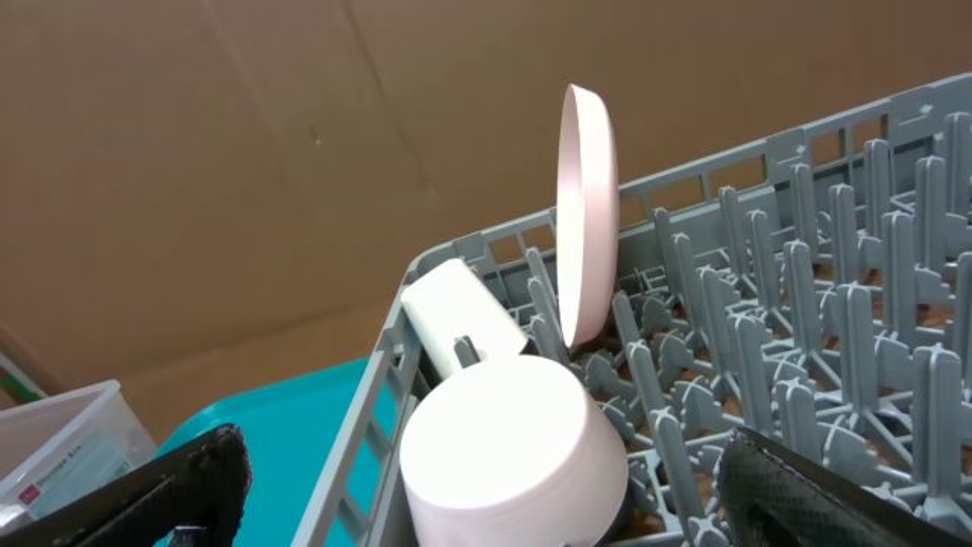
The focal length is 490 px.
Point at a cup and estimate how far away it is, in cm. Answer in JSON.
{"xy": [514, 458], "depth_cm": 21.7}
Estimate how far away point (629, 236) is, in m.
0.430
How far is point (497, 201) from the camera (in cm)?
60.3
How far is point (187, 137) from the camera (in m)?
0.602
